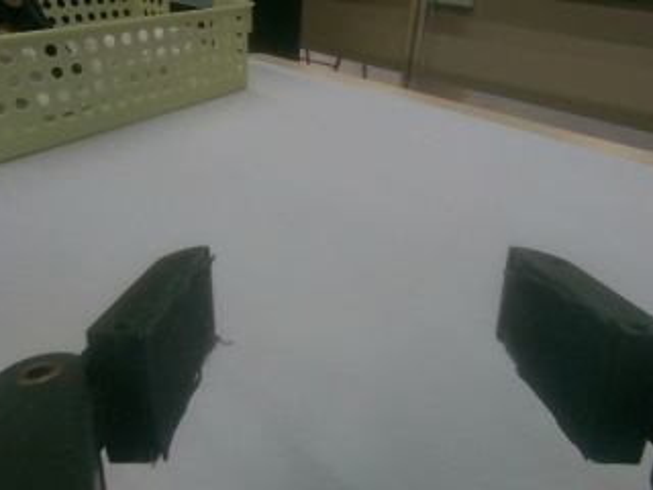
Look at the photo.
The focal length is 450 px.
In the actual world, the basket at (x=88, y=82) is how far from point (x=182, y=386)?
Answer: 342 millimeters
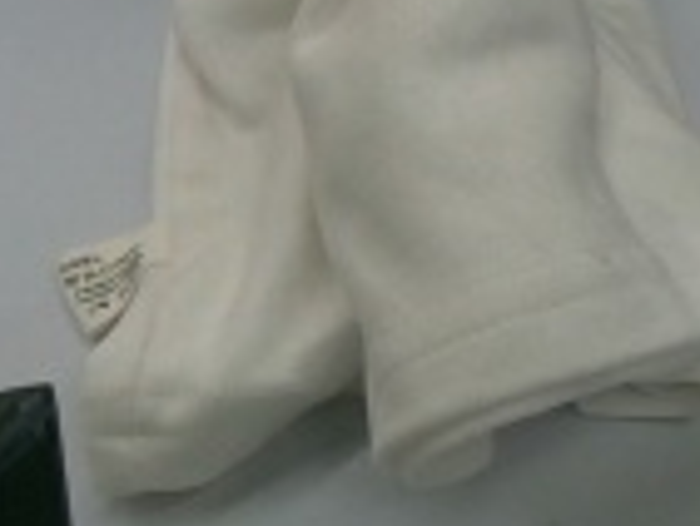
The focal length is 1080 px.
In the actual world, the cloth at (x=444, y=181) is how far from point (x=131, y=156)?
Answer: 109 millimeters
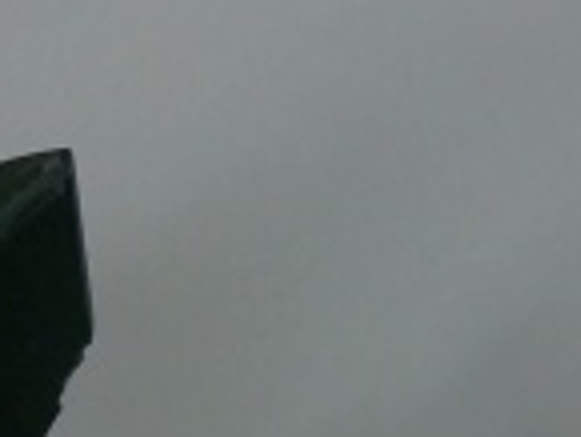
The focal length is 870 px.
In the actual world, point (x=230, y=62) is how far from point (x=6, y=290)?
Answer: 182 millimeters
